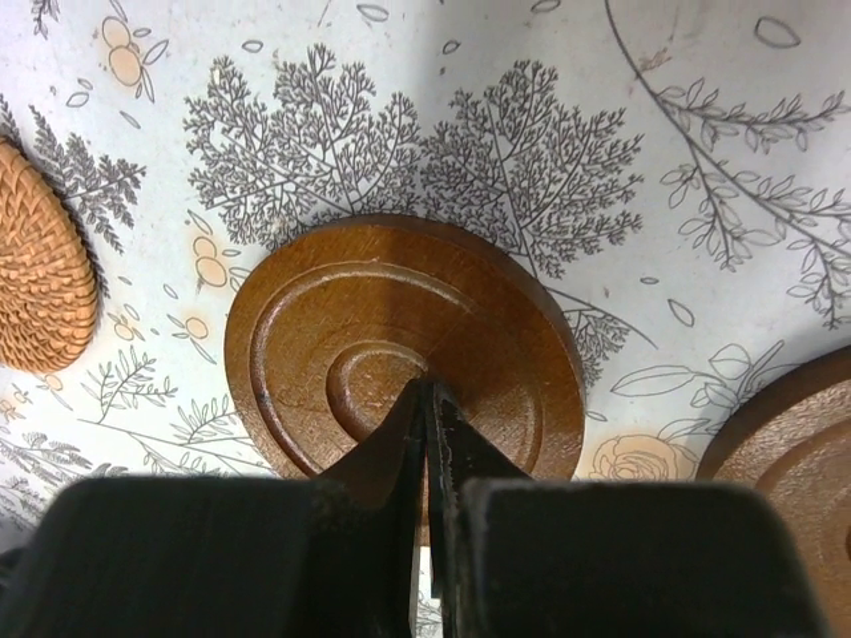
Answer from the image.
1. The woven coaster located at (48,295) must be brought in line with the gripper. Does it move left or right in the image?
right
2. is the dark wooden coaster located at (376,302) within 0.04 meters of the gripper axis?
Yes.
3. Advancing 0.08 meters: do the gripper fingertips pass the woven coaster located at (48,295)?
Yes.
